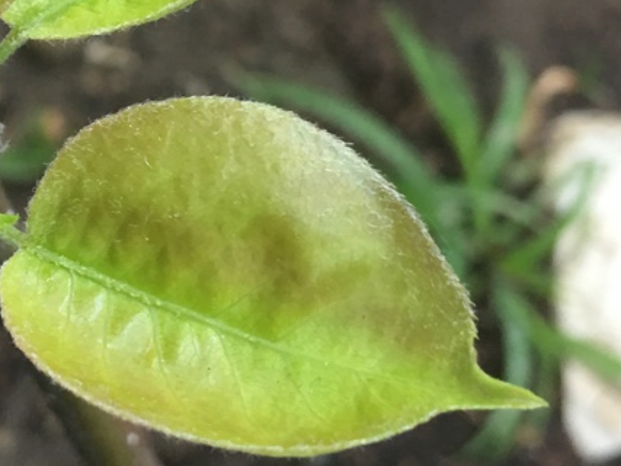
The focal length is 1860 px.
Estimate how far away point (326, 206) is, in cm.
14.9
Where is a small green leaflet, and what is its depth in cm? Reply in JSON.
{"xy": [240, 283], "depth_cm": 15.1}
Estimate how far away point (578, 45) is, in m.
0.430
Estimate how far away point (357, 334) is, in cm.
14.5
